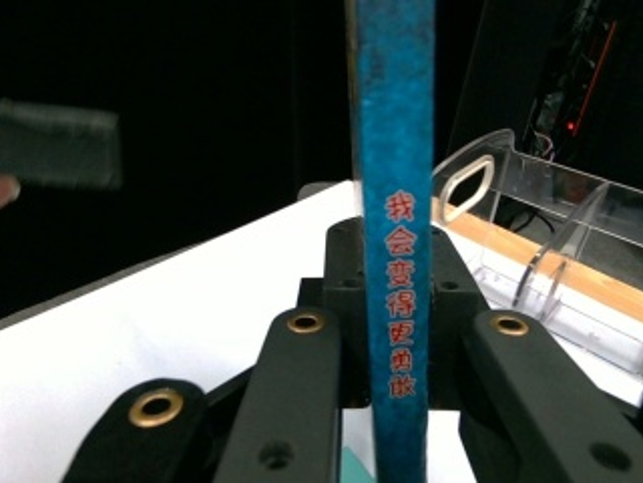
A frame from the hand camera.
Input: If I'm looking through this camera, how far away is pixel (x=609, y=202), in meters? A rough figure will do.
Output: Depth: 0.31 m.
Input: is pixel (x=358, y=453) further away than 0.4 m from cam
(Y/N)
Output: N
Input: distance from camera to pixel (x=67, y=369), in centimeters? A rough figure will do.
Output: 33 cm, roughly.
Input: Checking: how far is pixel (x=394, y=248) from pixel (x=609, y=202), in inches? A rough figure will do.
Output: 13 in
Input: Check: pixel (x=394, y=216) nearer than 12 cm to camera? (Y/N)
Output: Y
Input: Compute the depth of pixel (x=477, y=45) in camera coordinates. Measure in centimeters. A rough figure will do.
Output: About 127 cm from the camera.
